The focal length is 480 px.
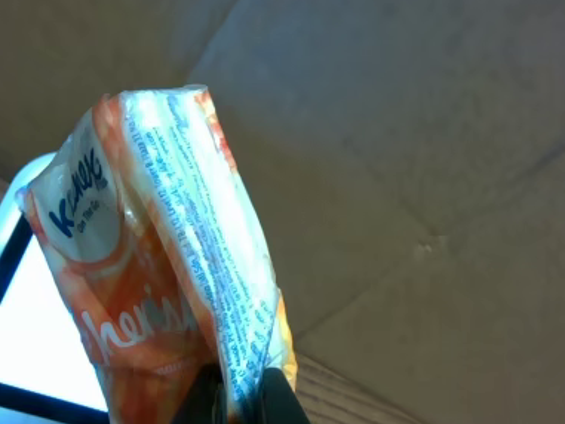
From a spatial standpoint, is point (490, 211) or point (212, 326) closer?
point (212, 326)

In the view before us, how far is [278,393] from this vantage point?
79 mm

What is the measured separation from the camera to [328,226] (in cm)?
25.0

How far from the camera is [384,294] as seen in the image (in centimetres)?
27.5

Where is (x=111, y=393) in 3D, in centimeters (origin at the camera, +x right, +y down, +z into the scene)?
(-3.9, 4.1, 10.6)

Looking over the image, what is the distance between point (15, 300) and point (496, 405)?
0.994 feet

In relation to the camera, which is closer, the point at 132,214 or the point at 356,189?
the point at 132,214

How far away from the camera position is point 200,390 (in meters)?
0.08

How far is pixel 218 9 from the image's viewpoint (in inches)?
7.48

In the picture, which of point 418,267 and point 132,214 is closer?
point 132,214

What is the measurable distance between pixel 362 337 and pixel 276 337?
0.22 meters

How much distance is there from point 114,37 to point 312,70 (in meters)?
0.09

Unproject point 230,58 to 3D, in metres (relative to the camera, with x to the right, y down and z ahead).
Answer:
(-0.022, -0.064, 0.202)

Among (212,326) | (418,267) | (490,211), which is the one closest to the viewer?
(212,326)

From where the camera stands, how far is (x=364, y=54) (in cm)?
19.2

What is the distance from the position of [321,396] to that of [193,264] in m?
0.24

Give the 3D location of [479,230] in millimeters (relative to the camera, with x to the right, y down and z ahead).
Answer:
(94, 9, 237)

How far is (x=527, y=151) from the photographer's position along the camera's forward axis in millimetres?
208

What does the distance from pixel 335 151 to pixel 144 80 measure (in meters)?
0.09

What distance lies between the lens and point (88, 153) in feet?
0.31

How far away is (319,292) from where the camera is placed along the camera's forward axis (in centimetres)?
28.3

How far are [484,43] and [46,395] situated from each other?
0.633 feet

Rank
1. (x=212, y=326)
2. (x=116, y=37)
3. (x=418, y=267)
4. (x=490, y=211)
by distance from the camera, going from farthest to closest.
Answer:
1. (x=418, y=267)
2. (x=490, y=211)
3. (x=116, y=37)
4. (x=212, y=326)
